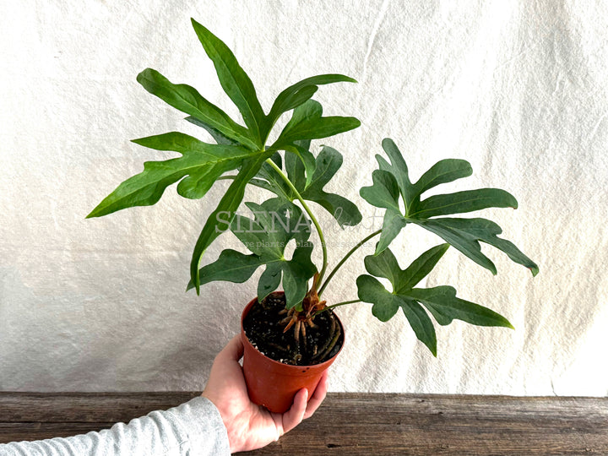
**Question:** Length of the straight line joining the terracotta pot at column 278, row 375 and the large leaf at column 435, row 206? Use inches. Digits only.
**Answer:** 9

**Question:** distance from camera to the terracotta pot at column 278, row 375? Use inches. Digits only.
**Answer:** 28

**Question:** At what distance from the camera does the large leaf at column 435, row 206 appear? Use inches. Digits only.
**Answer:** 27

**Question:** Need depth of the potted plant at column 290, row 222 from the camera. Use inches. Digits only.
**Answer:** 28

